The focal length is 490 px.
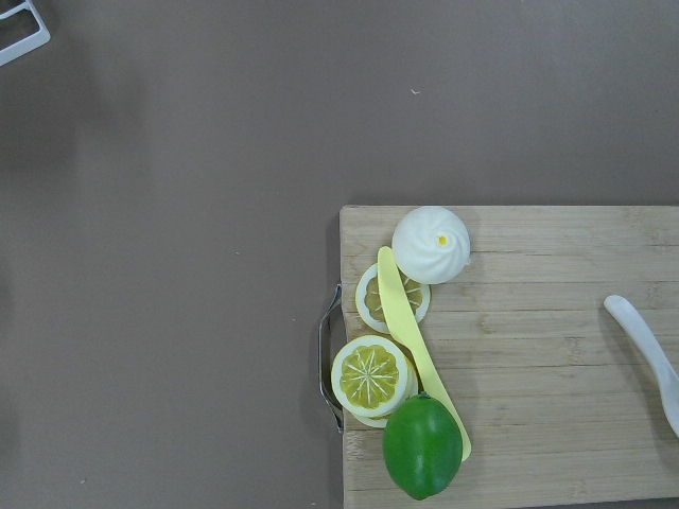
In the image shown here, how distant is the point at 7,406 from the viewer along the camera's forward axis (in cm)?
37.0

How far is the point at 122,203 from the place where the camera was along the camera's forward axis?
0.391m

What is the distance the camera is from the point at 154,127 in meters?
0.398

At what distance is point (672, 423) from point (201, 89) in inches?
18.31

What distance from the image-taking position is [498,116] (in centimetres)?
42.4

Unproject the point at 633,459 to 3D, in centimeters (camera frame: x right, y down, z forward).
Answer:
(23.7, 16.3, 39.5)

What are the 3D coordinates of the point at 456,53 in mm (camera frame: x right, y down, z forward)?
(101, -176, 426)

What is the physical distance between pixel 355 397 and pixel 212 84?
10.81 inches

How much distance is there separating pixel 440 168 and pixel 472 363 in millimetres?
162

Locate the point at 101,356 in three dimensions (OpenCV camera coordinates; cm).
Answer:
(-18.3, 7.6, 37.9)

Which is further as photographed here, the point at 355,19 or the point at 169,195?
the point at 355,19

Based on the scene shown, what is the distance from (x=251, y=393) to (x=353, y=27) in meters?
0.316

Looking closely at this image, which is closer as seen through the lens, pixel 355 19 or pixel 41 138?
pixel 41 138

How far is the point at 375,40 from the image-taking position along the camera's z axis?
42.1 centimetres

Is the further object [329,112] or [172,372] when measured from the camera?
[329,112]

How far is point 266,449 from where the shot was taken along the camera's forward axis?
38.4 cm

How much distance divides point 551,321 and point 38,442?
0.408m

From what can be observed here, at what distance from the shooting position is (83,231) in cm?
38.7

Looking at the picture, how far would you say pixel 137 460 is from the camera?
374 millimetres

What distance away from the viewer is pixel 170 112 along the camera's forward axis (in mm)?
401

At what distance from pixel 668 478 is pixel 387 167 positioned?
0.341 m
